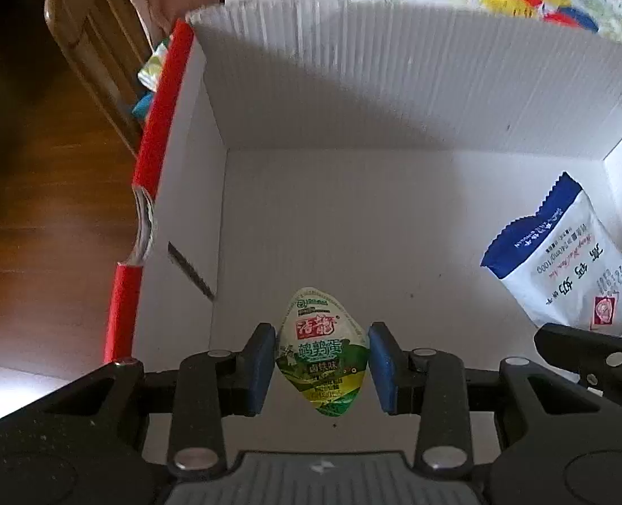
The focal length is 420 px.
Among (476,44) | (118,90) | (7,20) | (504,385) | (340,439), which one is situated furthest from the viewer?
(7,20)

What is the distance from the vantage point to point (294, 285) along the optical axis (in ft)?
0.753

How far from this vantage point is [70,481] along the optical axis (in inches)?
2.03

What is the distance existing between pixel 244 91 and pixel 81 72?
33.5 cm

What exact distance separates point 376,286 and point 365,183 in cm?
6.4

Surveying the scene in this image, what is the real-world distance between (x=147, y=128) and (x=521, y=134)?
21.6cm

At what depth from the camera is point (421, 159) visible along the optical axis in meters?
0.254

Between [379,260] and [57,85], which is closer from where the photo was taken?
[379,260]

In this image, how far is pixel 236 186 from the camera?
0.251 m

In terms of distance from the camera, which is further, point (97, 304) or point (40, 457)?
point (97, 304)

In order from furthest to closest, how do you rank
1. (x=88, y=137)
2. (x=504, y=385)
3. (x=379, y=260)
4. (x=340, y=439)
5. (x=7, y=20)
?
(x=7, y=20) → (x=88, y=137) → (x=379, y=260) → (x=340, y=439) → (x=504, y=385)

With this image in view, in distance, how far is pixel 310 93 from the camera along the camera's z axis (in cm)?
21.4

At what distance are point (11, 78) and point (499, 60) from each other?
1862 mm

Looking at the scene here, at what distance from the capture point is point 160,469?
6.0 centimetres

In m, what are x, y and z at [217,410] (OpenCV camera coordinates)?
(-0.018, 0.031, 0.078)

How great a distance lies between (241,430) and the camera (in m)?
0.201

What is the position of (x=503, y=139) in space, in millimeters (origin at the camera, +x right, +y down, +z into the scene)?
(121, -71, 242)

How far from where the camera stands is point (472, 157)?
254mm

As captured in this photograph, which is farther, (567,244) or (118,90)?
(118,90)

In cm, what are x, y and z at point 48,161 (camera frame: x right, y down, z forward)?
(-84.3, -28.0, 114.9)

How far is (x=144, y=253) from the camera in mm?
135

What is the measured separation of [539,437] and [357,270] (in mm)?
172

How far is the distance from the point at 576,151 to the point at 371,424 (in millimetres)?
223
